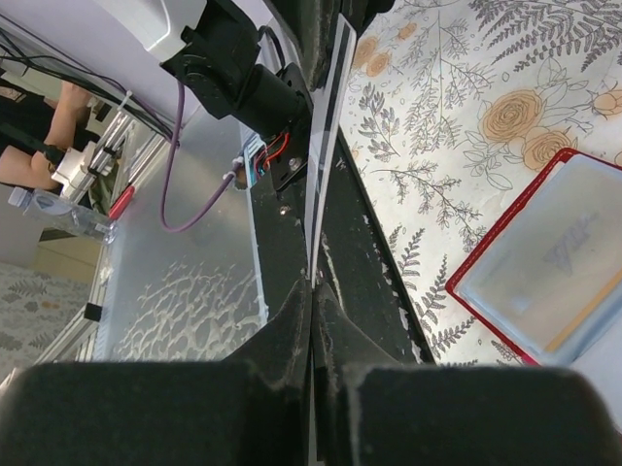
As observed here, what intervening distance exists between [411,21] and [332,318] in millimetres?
379

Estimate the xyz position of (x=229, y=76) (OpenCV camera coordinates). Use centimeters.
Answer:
(-7.4, -14.4, 38.8)

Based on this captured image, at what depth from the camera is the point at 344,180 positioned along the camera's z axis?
1.212 ft

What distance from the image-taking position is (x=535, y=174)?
9.52 inches

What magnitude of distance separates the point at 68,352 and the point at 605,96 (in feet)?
2.752

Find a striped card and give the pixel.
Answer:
(332, 116)

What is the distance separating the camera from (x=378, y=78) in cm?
39.9

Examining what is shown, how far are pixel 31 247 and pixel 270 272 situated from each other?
2348 mm

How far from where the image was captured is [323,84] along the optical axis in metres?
0.130

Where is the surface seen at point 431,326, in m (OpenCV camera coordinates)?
(0.072, 0.056, 0.250)

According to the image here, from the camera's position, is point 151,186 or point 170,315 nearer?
point 170,315

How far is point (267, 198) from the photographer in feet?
1.466

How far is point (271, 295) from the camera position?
14.60 inches

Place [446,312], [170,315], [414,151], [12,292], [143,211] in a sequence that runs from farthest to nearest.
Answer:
[12,292] → [143,211] → [170,315] → [414,151] → [446,312]

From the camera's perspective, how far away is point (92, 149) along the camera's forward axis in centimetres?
131.4

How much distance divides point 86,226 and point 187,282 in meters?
0.413

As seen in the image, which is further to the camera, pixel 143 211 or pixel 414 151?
pixel 143 211

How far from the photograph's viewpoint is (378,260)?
0.986 feet
